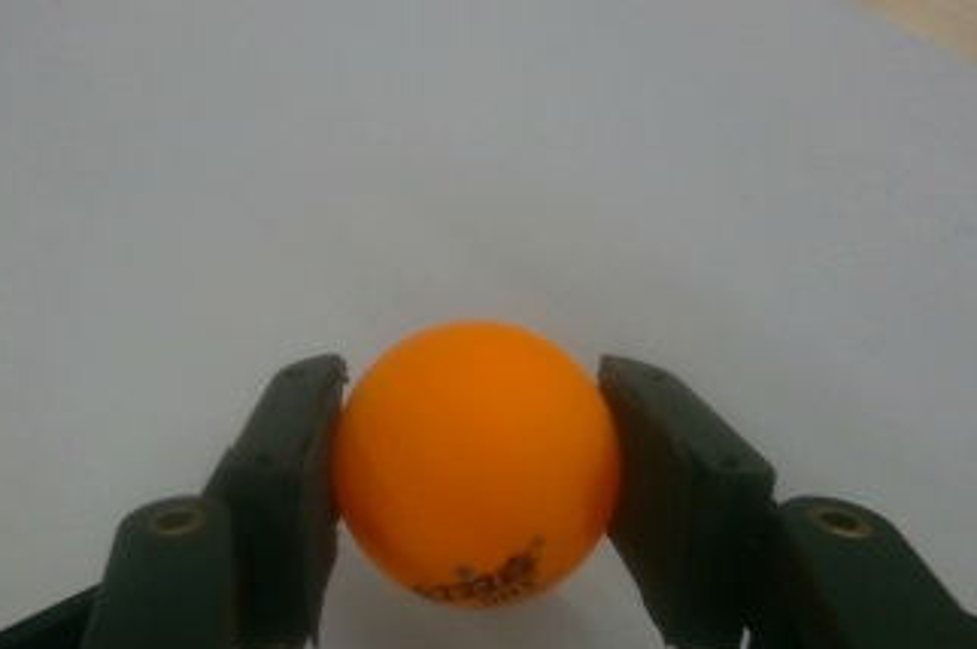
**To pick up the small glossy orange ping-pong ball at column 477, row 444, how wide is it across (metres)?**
about 0.034 m

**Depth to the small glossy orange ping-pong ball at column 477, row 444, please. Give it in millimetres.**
about 71 mm

